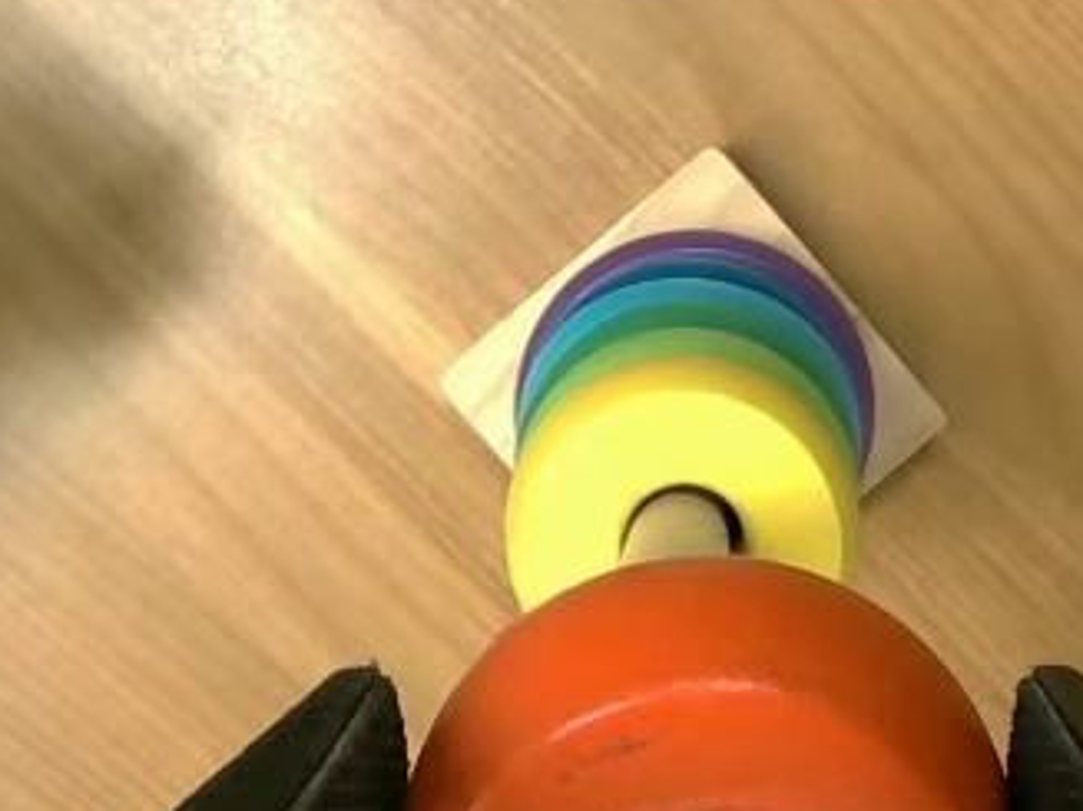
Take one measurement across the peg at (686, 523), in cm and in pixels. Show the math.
True size ≈ 1.3 cm
Edges: (628, 528), (727, 521)
Apparent size = √((727 − 628)² + (528 − 521)²) = 99 px
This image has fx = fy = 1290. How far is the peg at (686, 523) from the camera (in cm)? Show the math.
Depth = focal length × true size / apparent size = 1290 × 1.3 / 99 = 16.9 cm
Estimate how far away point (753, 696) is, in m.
0.080
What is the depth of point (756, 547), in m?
0.174
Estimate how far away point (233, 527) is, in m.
0.313
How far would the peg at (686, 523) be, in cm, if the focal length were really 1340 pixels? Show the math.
Depth = focal length × true size / apparent size = 1340 × 1.3 / 99 = 17.6 cm
